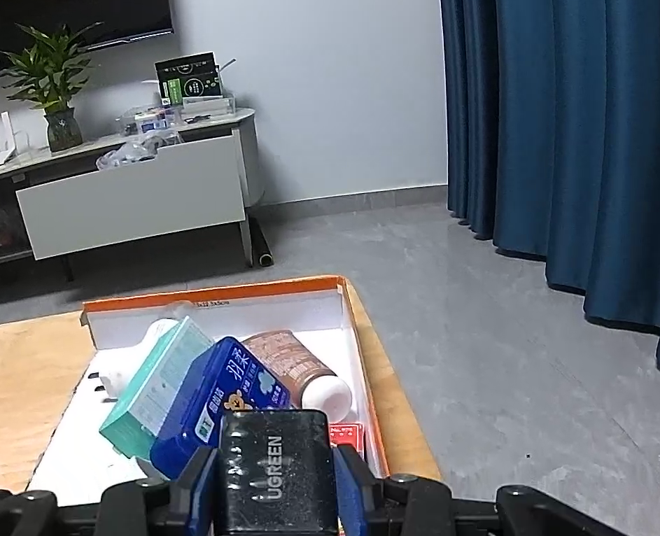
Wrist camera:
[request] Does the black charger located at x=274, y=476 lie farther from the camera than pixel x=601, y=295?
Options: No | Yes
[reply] No
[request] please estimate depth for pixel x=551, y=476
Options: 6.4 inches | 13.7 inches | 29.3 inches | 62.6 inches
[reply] 29.3 inches
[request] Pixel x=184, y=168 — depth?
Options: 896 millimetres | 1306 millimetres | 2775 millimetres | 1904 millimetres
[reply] 1306 millimetres
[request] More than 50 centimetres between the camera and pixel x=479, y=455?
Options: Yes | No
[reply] Yes
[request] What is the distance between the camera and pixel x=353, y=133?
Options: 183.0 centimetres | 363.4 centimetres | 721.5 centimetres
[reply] 183.0 centimetres
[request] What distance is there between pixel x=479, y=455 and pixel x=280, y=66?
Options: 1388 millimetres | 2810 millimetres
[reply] 1388 millimetres
